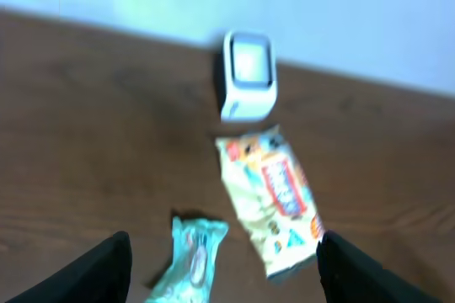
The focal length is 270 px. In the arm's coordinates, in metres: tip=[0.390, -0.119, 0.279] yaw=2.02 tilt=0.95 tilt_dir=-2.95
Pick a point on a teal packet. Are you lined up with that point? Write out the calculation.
Teal packet: pixel (193, 258)
Where the gripper would land if lowered vertically: (142, 272)
Error right in the picture: about 0.054 m
Error up in the picture: about 0.016 m
Picture right, in the arm's axes = (cos(yaw), sin(yaw)) = (cos(2.02), sin(2.02)) = (-0.434, 0.901)
Picture up, in the arm's axes = (-sin(yaw), cos(yaw)) = (-0.901, -0.434)
Move = error right * picture right + error up * picture up = 0.054 * (-0.434, 0.901) + 0.016 * (-0.901, -0.434) = (-0.038, 0.042) m
Goal = tip + move = (0.390, -0.119) + (-0.038, 0.042) = (0.352, -0.077) m
Length of the move = sqrt((-0.038)^2 + 0.042^2) = 0.057 m
Lined up (within 0.02 m)? 0.057 >= 0.02, so no
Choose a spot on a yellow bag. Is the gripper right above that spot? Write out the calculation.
Yellow bag: pixel (275, 202)
Where the gripper would land if lowered vertically: (142, 272)
Error right in the picture: about 0.175 m
Error up in the picture: about 0.098 m
Picture right, in the arm's axes = (cos(yaw), sin(yaw)) = (cos(2.02), sin(2.02)) = (-0.434, 0.901)
Picture up, in the arm's axes = (-sin(yaw), cos(yaw)) = (-0.901, -0.434)
Move = error right * picture right + error up * picture up = 0.175 * (-0.434, 0.901) + 0.098 * (-0.901, -0.434) = (-0.164, 0.115) m
Goal = tip + move = (0.390, -0.119) + (-0.164, 0.115) = (0.226, -0.004) m
Length of the move = sqrt((-0.164)^2 + 0.115^2) = 0.200 m
Lined up (within 0.02 m)? 0.200 >= 0.02, so no
